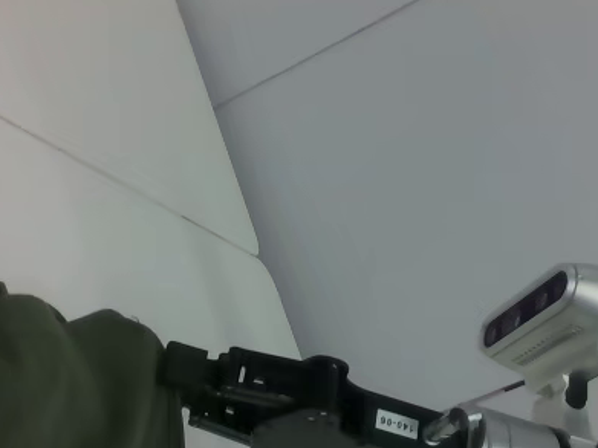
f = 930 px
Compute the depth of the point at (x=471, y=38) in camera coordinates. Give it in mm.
approx. 890 millimetres
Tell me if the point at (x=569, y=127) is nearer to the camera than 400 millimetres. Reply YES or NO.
NO
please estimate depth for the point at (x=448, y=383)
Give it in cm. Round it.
approx. 84 centimetres
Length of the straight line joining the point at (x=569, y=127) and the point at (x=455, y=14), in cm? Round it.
approx. 16 centimetres
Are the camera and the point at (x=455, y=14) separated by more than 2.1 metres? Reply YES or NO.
NO
